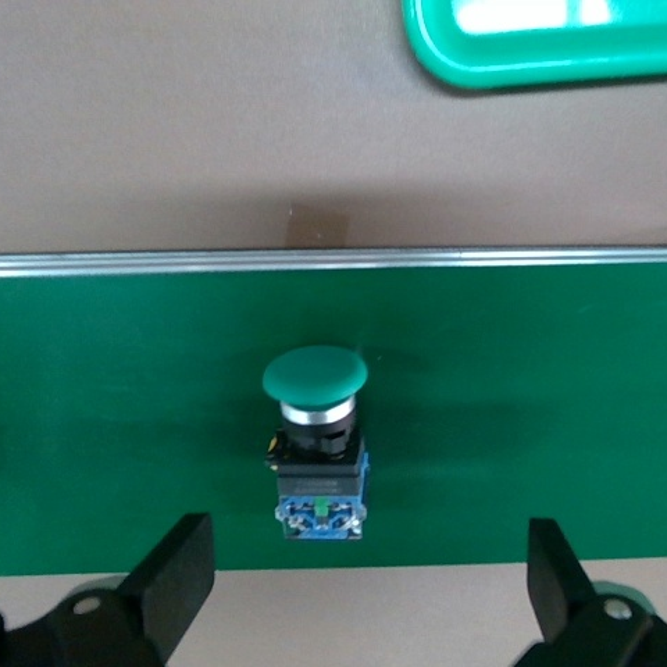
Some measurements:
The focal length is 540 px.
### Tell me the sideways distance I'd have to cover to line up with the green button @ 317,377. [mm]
24 mm left

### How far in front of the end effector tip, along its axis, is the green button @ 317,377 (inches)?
1.7 in

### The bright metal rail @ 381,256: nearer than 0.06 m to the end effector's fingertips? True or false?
false

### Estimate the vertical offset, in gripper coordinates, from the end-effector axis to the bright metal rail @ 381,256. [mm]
85 mm up

